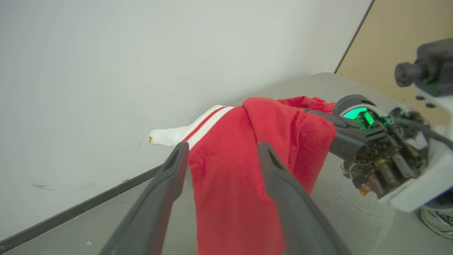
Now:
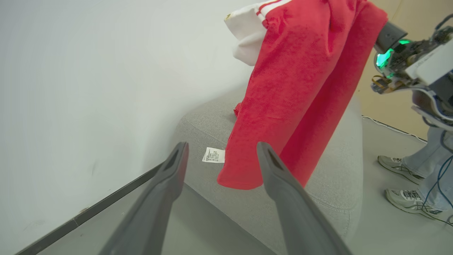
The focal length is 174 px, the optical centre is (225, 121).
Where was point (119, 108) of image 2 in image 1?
[166, 94]
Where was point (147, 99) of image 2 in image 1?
[190, 88]
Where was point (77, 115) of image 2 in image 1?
[133, 97]
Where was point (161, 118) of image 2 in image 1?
[199, 107]
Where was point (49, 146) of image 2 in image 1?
[107, 120]
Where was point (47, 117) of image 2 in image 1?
[110, 95]
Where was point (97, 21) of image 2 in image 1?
[159, 14]
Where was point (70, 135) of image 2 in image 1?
[125, 113]
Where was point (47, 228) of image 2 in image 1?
[94, 192]
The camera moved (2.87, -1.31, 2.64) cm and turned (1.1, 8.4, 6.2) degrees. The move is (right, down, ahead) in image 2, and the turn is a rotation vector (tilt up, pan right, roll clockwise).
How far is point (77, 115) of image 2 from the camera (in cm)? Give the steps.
Same point in image 1: (133, 97)
Lens distortion: too large to triangulate
Depth ≈ 38.5 cm
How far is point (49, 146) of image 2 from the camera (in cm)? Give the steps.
Same point in image 1: (107, 120)
Lens distortion: too large to triangulate
Depth ≈ 36.3 cm
